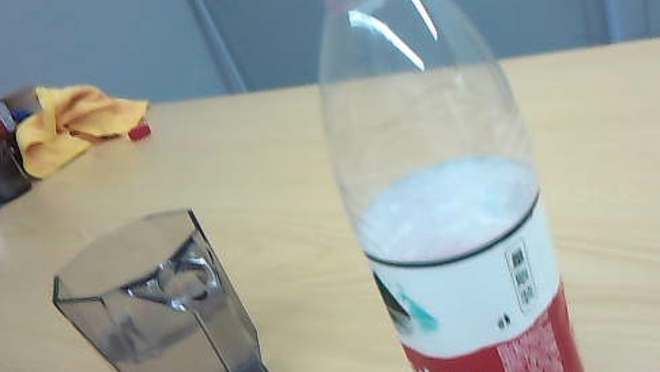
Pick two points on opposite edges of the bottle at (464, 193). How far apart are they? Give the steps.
Actual size ≈ 5.8 cm
Edge pixels: (356, 230), (534, 170)
Apparent size = √((534 − 356)² + (230 − 170)²) = 188 px
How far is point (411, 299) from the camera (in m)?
0.20
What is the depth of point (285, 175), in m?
0.63
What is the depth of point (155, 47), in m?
2.45
